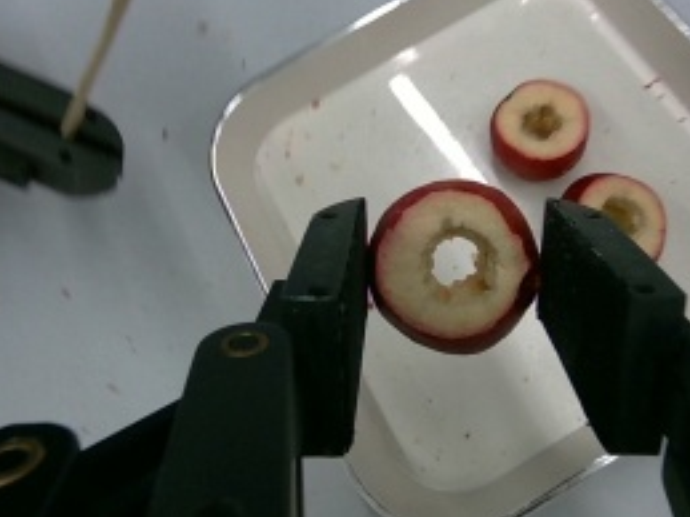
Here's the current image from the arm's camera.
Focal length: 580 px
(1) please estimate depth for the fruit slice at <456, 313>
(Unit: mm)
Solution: 83 mm
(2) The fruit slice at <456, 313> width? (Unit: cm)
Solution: 2.4 cm
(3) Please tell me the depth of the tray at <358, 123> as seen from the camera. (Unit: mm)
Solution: 200 mm
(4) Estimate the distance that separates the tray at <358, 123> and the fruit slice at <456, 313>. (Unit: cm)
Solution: 12.7 cm
